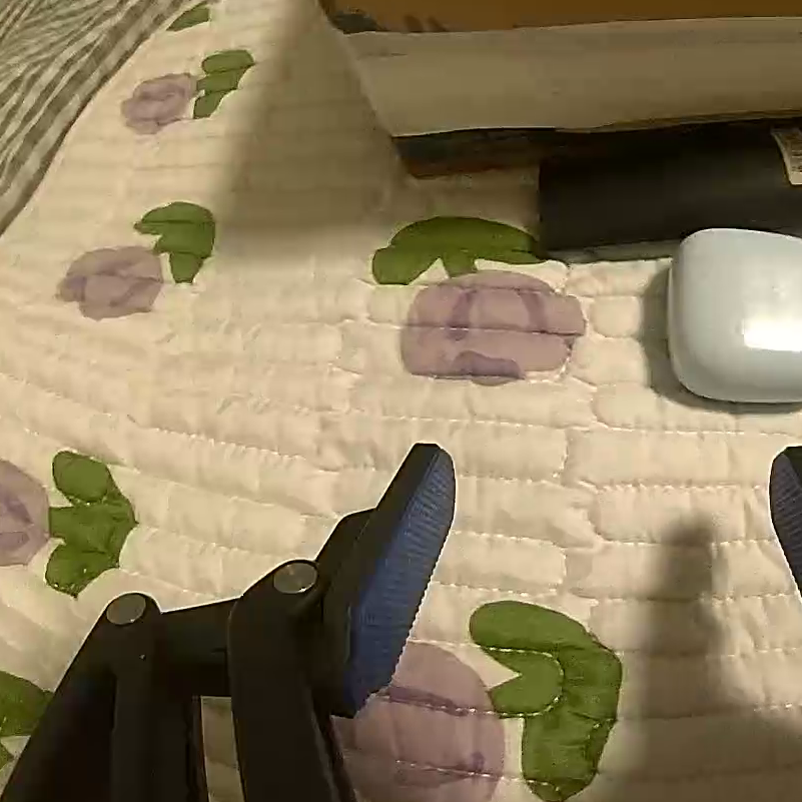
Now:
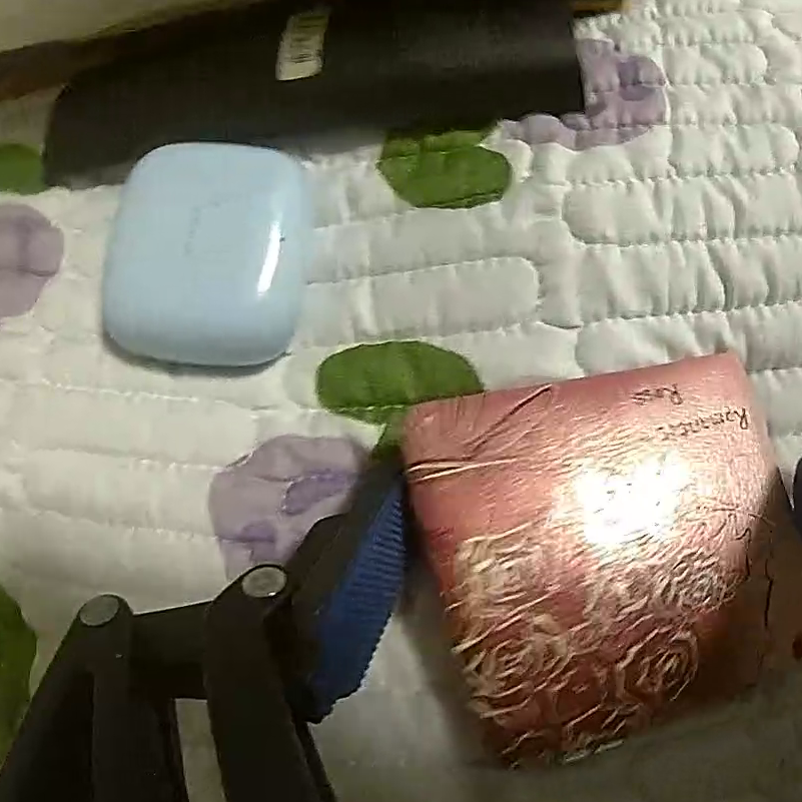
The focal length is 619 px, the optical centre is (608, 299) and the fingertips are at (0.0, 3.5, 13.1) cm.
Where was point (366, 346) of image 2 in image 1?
out of view
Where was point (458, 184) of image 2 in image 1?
out of view
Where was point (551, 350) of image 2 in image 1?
out of view
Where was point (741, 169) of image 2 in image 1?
out of view
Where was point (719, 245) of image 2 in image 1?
out of view
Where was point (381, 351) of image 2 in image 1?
out of view
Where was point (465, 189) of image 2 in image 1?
out of view
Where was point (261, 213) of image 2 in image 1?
[801, 284]
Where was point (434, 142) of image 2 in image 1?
out of view
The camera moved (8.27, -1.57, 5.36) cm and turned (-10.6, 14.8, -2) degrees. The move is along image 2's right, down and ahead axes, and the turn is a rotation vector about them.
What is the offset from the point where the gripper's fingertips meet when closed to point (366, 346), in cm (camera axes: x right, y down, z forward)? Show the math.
Match in image 1: out of view, so can't triangulate
Depth ≈ 11.9 cm
Right of the camera ≈ -4.9 cm
Down from the camera ≈ 1.0 cm
From the fingertips = (right, down, depth) - fingertips = (-4.9, 1.0, 11.9) - (0.0, 3.5, 13.1) = (-4.9, -2.5, -1.2) cm
Is that point where the fingertips would close? no
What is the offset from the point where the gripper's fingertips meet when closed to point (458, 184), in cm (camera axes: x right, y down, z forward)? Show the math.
Match in image 1: out of view, so can't triangulate
Depth ≈ 13.3 cm
Right of the camera ≈ -3.4 cm
Down from the camera ≈ -2.6 cm
From the fingertips = (right, down, depth) - fingertips = (-3.4, -2.6, 13.3) - (0.0, 3.5, 13.1) = (-3.4, -6.1, 0.2) cm
Is that point where the fingertips would close? no
